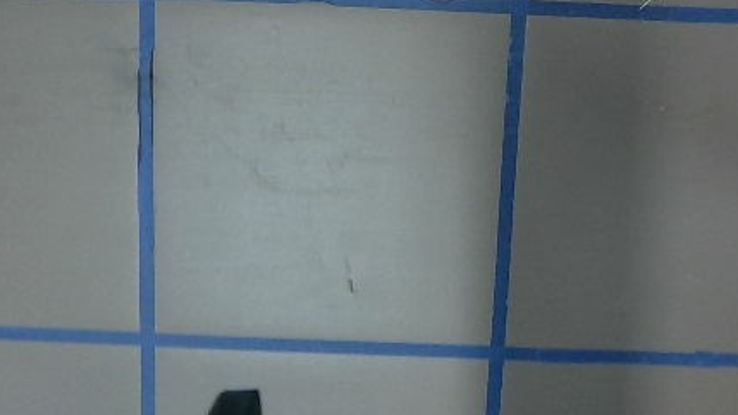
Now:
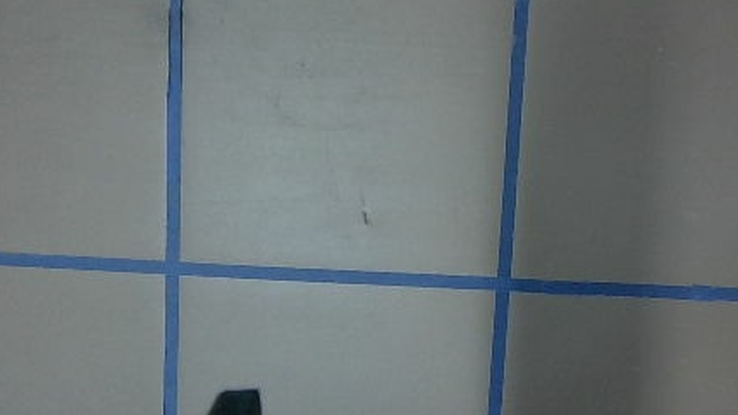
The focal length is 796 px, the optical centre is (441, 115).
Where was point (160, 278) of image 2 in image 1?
[135, 350]
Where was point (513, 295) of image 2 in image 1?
[507, 364]
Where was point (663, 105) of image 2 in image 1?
[664, 167]
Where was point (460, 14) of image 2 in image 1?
[449, 73]
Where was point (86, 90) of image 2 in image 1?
[52, 155]
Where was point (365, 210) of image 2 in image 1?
[350, 279]
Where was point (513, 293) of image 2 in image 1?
[507, 362]
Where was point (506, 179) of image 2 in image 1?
[499, 245]
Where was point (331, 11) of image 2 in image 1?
[311, 70]
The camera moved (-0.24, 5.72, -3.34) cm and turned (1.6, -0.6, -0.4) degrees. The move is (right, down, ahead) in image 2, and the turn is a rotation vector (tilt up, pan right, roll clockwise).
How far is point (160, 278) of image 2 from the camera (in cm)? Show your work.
In image 1: (135, 350)
Lens distortion: small
With the camera's turn undone = (135, 350) rotated by (-1.6, 0.6, 0.4) degrees = (140, 371)
Shift in y = 371 - 278 = 93 px
Pixels from centre = 371 - 115 = 256 px
Depth = (focal length * move down - pixels from centre * move ahead) / shift = (796 * 5.72 - 256 * (-3.34)) / 93 = (4553.12 - (-855.04)) / 93 = 5408.16 / 93 = 58.2 cm
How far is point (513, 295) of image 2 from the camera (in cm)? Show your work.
In image 1: (507, 364)
Lens distortion: small
With the camera's turn undone = (507, 364) rotated by (-1.6, 0.6, 0.4) degrees = (514, 389)
Shift in y = 389 - 295 = 94 px
Pixels from centre = 389 - 115 = 274 px
Depth = (focal length * move down - pixels from centre * move ahead) / shift = (796 * 5.72 - 274 * (-3.34)) / 94 = (4553.12 - (-915.16)) / 94 = 5468.28 / 94 = 58.2 cm
